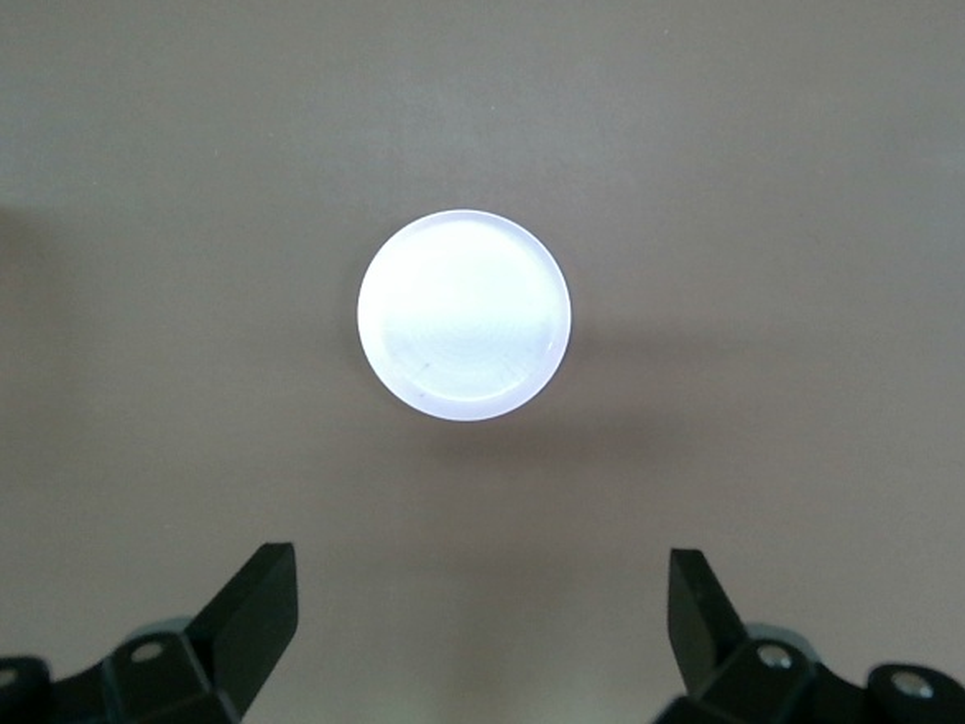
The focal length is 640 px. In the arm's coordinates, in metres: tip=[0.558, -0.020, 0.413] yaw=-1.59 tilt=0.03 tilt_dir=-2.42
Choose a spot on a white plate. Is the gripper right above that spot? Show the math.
White plate: pixel (466, 297)
Going straight down, the gripper lands at: (505, 336)
Gap right in the picture ~ -0.035 m
Gap up in the picture ~ 0.035 m
Picture right, in the arm's axes = (cos(yaw), sin(yaw)) = (cos(-1.59), sin(-1.59)) = (-0.019, -1.000)
Picture up, in the arm's axes = (-sin(yaw), cos(yaw)) = (1.000, -0.019)
Move = gap right * picture right + gap up * picture up = -0.035 * (-0.019, -1.000) + 0.035 * (1.000, -0.019) = (0.036, 0.034) m
Target = tip + move = (0.558, -0.020) + (0.036, 0.034) = (0.594, 0.014) m
Distance to move = sqrt(0.036**2 + 0.034**2) = 0.050 m
Lined up (within 0.02 m)? 0.050 >= 0.02, so no
